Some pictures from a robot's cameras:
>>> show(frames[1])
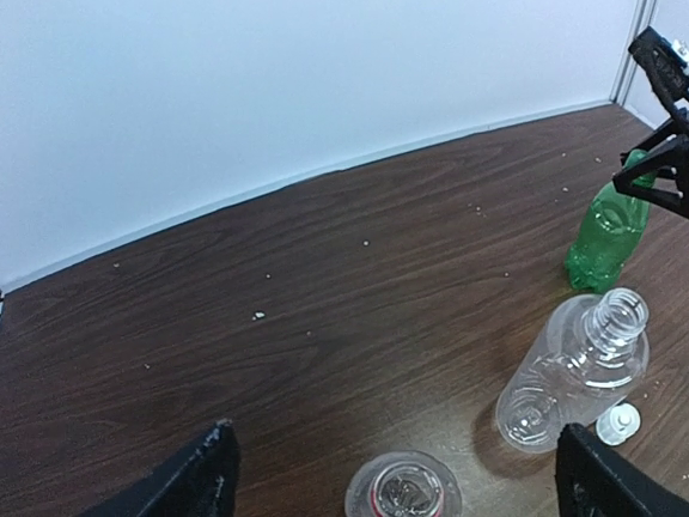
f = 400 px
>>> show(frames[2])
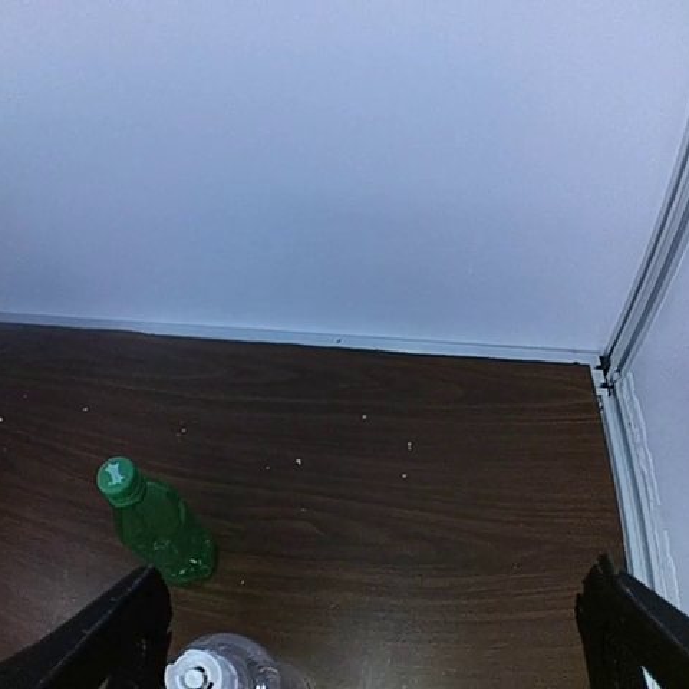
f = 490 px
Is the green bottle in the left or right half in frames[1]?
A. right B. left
A
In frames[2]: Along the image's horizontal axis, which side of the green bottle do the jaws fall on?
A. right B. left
A
